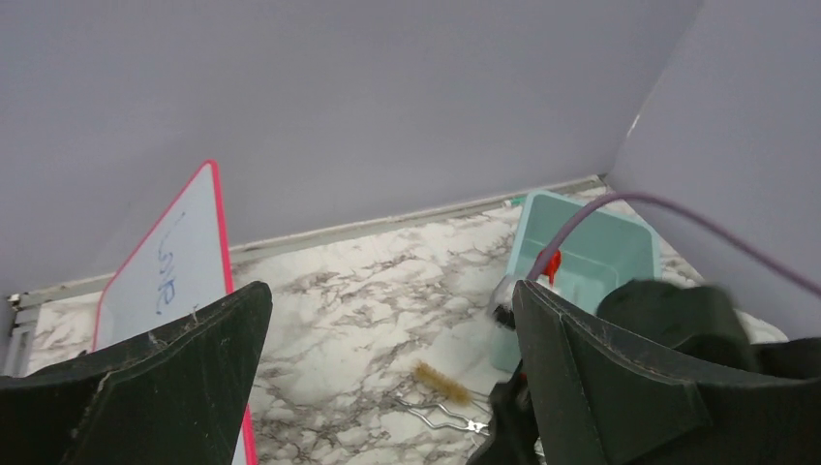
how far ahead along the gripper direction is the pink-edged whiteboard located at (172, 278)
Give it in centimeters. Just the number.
19.2

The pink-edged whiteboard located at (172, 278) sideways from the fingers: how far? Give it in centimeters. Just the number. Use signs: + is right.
-26.9

